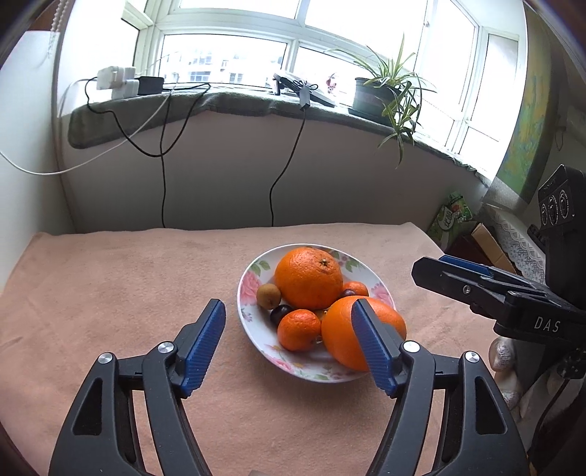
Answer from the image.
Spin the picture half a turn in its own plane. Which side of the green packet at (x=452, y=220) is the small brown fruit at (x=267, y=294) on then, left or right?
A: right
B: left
A
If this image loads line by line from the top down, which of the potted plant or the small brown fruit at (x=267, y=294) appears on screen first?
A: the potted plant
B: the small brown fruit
A
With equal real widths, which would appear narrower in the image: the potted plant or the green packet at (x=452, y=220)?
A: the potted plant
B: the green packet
B
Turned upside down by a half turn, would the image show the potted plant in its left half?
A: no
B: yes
B
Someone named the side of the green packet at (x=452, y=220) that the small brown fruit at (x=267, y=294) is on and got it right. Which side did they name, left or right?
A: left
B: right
A
